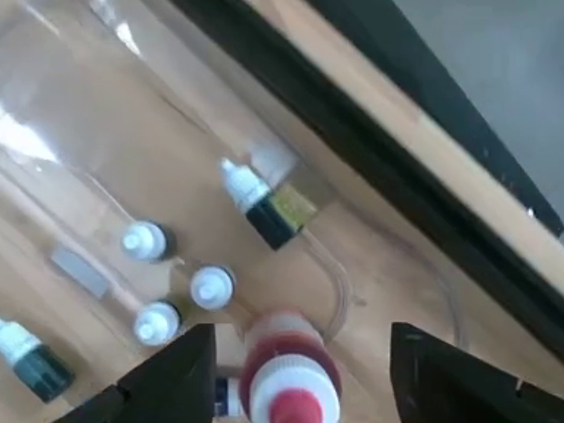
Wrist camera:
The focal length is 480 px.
- After a quarter turn clockwise of the image, which of the whitish round cap at (158, 316) or the small white-capped bottle at (145, 239) lies closer to the left edge?
= the whitish round cap
- If y counts upward from the bottom of the image, does min(y of the small white-capped bottle at (145, 239), y of the whitish round cap at (158, 316)) equal the y of the small white-capped bottle at (145, 239)?
= no
- Mirror this picture across its vertical midline: is the small white-capped bottle at (145, 239) now right or left of centre?
= right
